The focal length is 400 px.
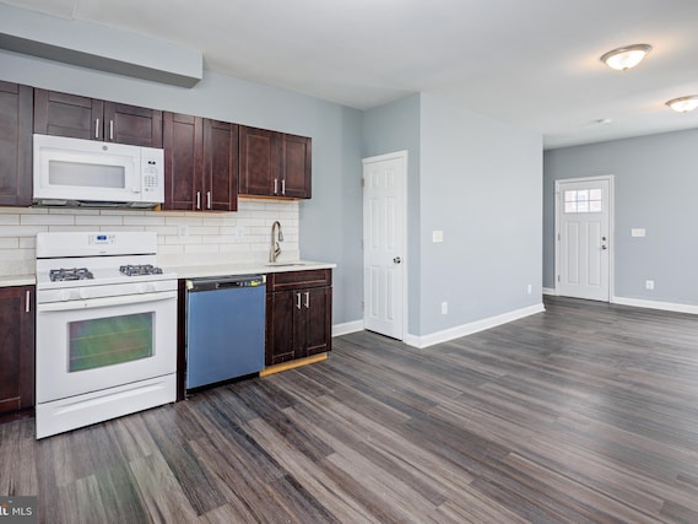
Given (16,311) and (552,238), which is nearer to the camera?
(16,311)

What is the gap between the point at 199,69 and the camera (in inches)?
130

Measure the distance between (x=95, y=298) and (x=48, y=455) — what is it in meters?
0.90

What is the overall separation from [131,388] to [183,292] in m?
0.72

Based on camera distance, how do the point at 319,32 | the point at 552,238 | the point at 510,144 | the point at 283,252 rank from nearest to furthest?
the point at 319,32
the point at 283,252
the point at 510,144
the point at 552,238

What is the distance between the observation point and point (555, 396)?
3017 mm

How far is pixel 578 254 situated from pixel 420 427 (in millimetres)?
5912

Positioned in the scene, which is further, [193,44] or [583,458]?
[193,44]

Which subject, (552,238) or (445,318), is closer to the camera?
(445,318)

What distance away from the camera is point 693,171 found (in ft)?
19.3

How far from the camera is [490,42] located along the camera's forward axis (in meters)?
3.14

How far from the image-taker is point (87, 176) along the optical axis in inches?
109

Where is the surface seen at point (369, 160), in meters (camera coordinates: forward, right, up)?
(4.79, 0.25, 1.23)

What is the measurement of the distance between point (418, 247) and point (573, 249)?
4.35 meters

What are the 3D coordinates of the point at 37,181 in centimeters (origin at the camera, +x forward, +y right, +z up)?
(258, -204, 53)

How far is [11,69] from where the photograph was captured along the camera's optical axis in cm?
277

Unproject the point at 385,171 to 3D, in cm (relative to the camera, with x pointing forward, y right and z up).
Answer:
(462, 43, 106)

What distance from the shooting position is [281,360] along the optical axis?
11.6ft

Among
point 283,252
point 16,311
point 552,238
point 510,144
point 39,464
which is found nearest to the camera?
point 39,464

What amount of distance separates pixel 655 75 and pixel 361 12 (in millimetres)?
3086

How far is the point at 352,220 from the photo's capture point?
15.9 ft

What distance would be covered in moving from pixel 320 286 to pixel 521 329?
279 cm

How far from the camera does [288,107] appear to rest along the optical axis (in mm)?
4243
